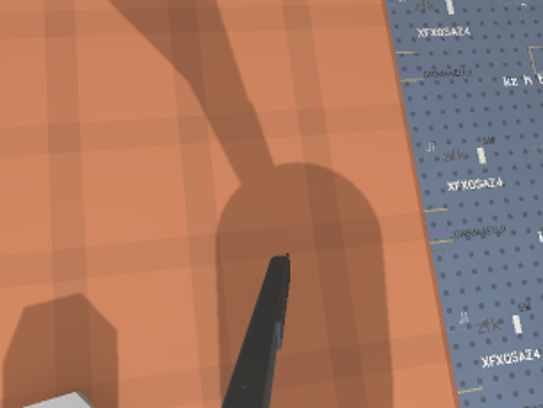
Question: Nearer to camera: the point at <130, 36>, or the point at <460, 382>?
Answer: The point at <130, 36>.

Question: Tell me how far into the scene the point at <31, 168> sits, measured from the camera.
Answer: 17.1 cm.

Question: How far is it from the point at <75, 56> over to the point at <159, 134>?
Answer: 2.7 cm.

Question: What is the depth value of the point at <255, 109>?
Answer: 18.1 cm.

